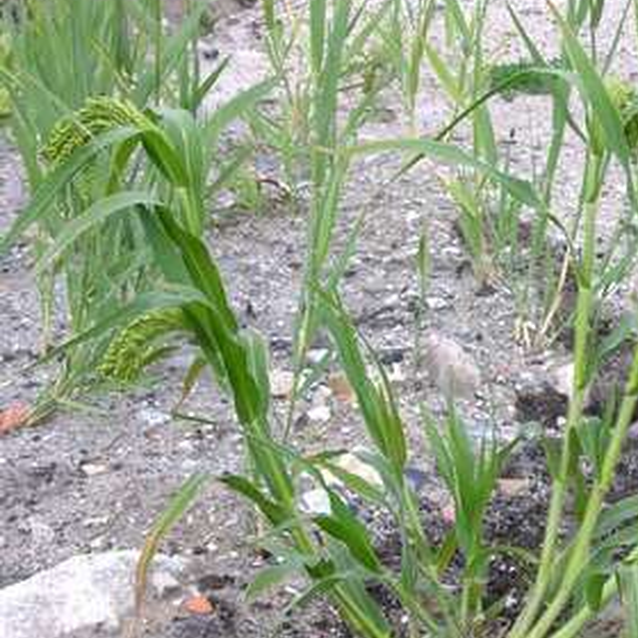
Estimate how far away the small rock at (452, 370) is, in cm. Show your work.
Edge pixels: (427, 339), (478, 390)
Physical size ~ 10.3 cm
Size in pixels = sqrt((478 - 427)**2 + (390 - 339)**2) = 72 px
Focal length ~ 1640 px
Depth = focal length * physical size / size in pixels = 1640 * 10.3 / 72 = 234.6 cm
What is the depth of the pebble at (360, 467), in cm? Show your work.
Edge pixels: (334, 459), (382, 485)
Physical size ~ 7.1 cm
Size in pixels = sqrt((382 - 334)**2 + (485 - 459)**2) = 55 px
Depth = focal length * physical size / size in pixels = 1640 * 7.1 / 55 = 211.7 cm
